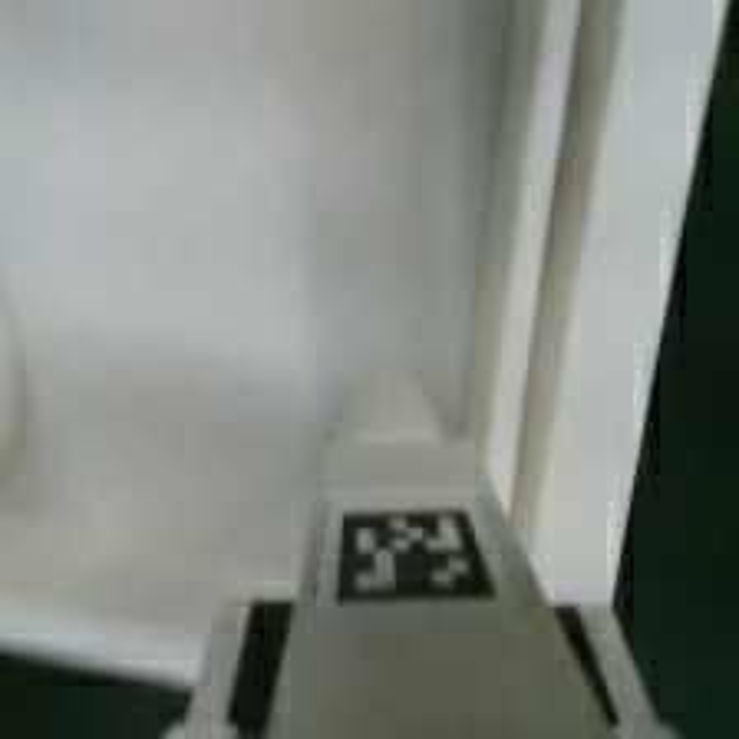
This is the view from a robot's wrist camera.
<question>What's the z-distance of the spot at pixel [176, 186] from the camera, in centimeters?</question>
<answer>13.1cm</answer>
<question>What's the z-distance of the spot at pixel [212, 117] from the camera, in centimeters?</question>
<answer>12.9cm</answer>
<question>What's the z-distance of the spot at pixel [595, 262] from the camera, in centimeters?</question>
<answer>11.2cm</answer>
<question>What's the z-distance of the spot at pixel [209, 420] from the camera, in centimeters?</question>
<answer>14.0cm</answer>
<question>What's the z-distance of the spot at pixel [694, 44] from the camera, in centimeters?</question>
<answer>10.6cm</answer>
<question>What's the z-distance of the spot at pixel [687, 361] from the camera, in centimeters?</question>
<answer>14.4cm</answer>
